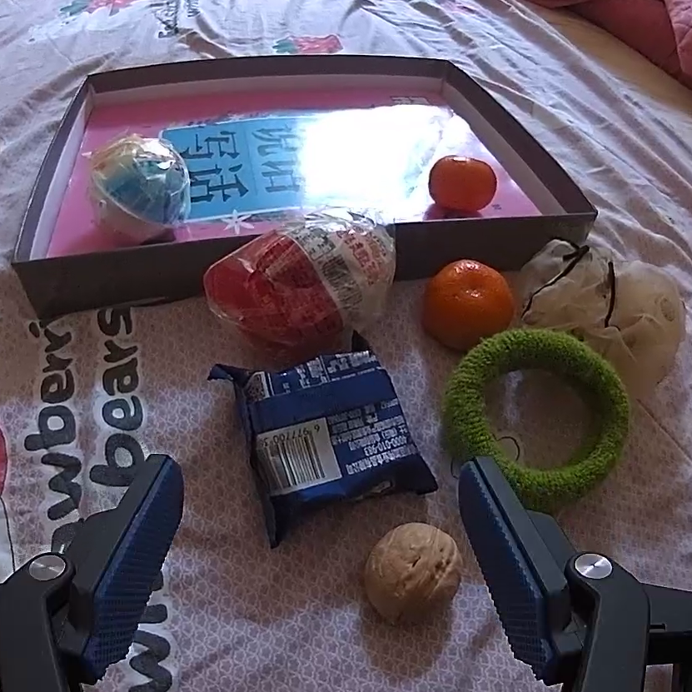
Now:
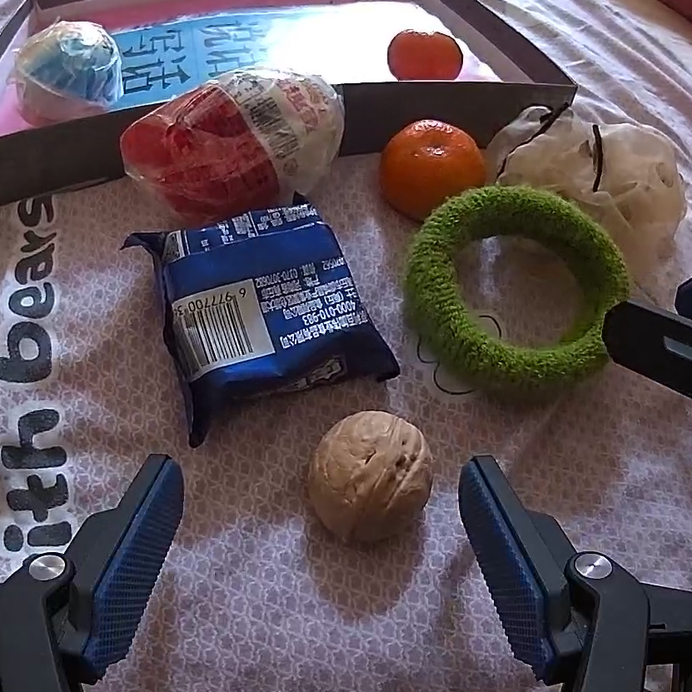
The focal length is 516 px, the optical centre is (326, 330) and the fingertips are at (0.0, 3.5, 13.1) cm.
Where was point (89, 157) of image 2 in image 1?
[166, 277]
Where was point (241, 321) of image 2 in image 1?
[316, 452]
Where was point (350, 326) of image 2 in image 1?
[402, 457]
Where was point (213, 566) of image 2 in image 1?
[288, 641]
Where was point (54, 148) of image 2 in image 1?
[132, 265]
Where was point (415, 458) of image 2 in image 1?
[450, 561]
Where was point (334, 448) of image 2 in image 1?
[387, 554]
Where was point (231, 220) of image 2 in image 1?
[306, 364]
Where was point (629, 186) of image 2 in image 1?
[636, 319]
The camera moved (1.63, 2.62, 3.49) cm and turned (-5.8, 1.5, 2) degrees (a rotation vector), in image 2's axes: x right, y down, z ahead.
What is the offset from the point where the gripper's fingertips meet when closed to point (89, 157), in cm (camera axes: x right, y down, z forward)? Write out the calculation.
Match in image 1: (166, 277)
Lens distortion: too large to triangulate
Estimated depth ≈ 18.3 cm
Right of the camera ≈ -9.5 cm
Down from the camera ≈ -6.9 cm
Offset = (right, down, depth) − fingertips = (-9.5, -6.9, 18.3) − (0.0, 3.5, 13.1) = (-9.5, -10.4, 5.2) cm
Between the fingers? no
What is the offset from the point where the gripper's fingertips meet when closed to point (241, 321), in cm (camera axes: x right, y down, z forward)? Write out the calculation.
Match in image 1: (316, 452)
Lens distortion: small
With the camera's turn undone = (316, 452) rotated by (5.8, -1.5, -2) degrees = (306, 399)
Disparity in y = 399 − 321 = 78 px
Pixels from centre = 399 − 330 = 69 px
Depth = (focal length × move down − pixels from centre × move ahead) / disparity = (516 × 2.62 − 69 × 3.49) / 78 = (1351.92 − 240.81) / 78 = 1111.11 / 78 = 14.2 cm
Right of the camera = (x − centre x) × depth / focal length = (241 − 326) × 14.2 / 516 = -2.3 cm
Down from the camera = (y − centre y) × depth / focal length = (321 − 330) × 14.2 / 516 = -0.2 cm
Offset = (right, down, depth) − fingertips = (-2.3, -0.2, 14.2) − (0.0, 3.5, 13.1) = (-2.3, -3.7, 1.1) cm
Between the fingers? no
